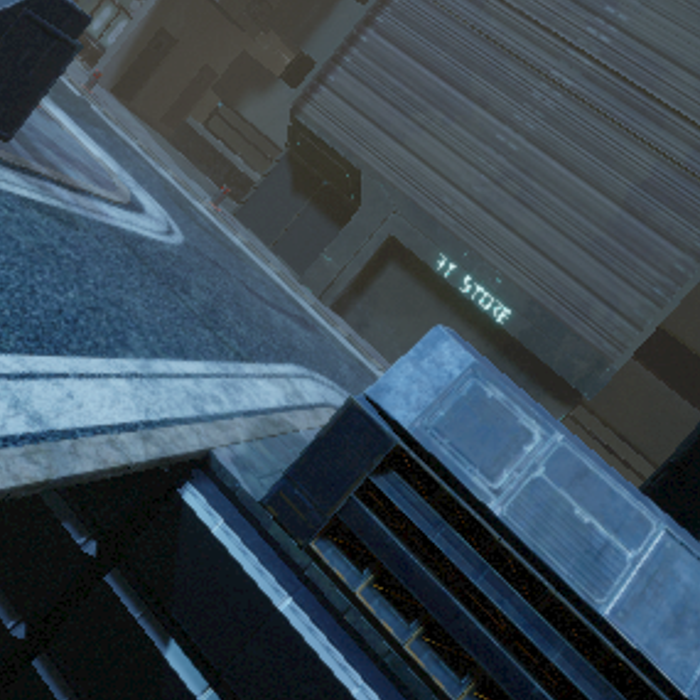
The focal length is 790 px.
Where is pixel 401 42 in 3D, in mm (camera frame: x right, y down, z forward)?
(1178, -7092, 17362)

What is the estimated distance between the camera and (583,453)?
6610 mm

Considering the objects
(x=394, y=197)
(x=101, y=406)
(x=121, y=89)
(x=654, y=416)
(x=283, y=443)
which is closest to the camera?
(x=101, y=406)

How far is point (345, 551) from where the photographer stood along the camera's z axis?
6592 mm

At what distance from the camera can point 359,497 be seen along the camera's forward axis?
653 cm

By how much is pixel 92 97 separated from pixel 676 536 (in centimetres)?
1708

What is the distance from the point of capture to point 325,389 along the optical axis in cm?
1150

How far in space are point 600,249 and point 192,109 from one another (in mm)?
15677

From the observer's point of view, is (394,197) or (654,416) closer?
(394,197)

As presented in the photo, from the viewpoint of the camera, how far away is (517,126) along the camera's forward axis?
1668cm

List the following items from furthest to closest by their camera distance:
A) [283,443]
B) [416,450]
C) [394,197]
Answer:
[394,197], [283,443], [416,450]

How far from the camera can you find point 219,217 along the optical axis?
57.5ft

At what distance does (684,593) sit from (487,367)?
7.05ft

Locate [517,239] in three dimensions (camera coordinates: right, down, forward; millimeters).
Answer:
(3450, -2405, 16649)

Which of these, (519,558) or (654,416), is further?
(654,416)

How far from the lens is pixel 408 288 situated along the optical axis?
17481 millimetres

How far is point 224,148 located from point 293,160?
3823 millimetres

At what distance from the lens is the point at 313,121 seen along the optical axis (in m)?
17.9

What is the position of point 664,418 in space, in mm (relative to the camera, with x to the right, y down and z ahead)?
(6947, 1369, 18726)

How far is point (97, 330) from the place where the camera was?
6987mm

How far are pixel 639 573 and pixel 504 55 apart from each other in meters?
13.3

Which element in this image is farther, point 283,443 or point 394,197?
point 394,197

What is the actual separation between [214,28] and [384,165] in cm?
1014
